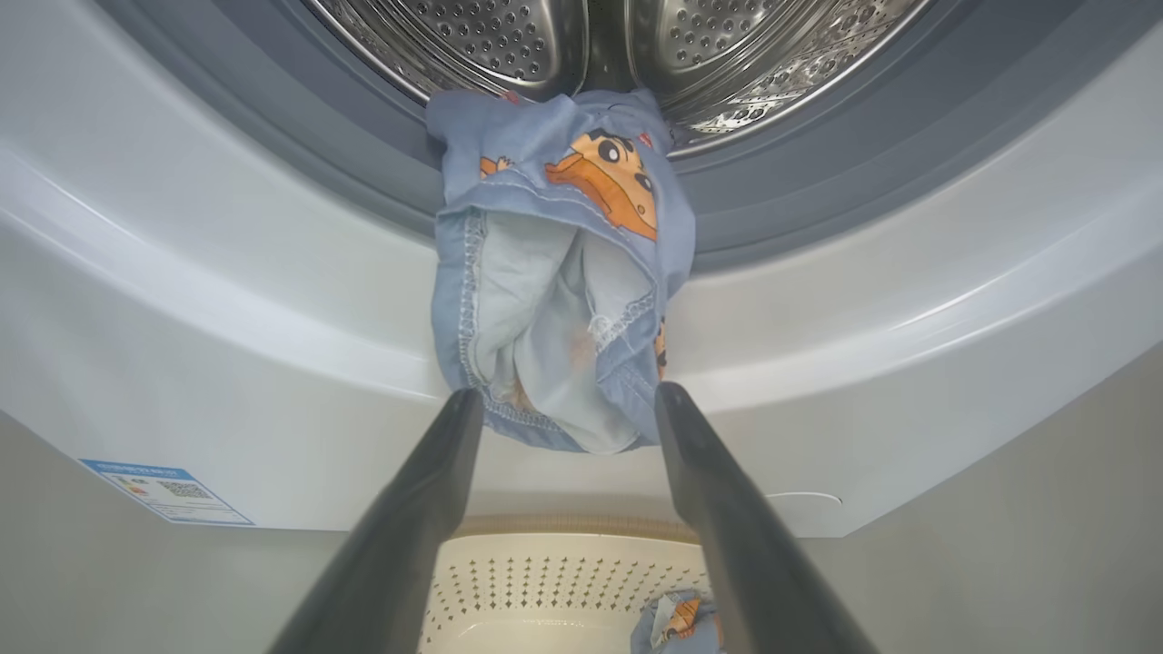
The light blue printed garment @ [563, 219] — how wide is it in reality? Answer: 3.7 in
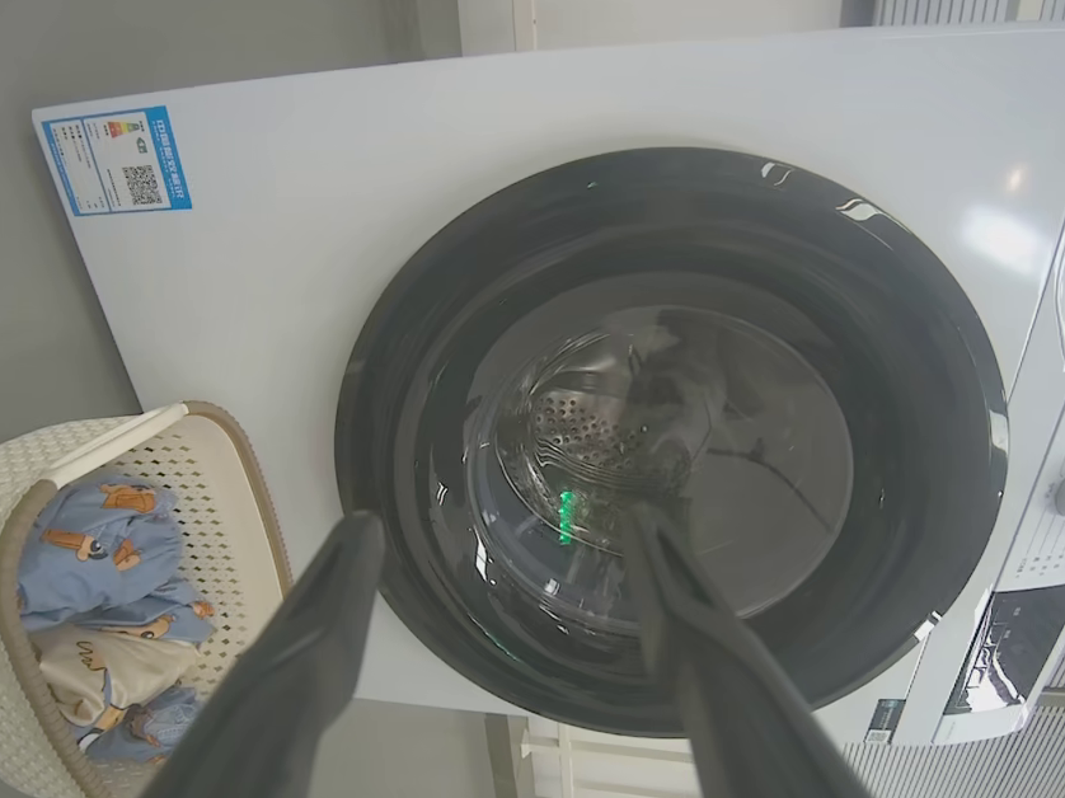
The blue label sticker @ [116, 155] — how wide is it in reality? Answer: 2.6 in
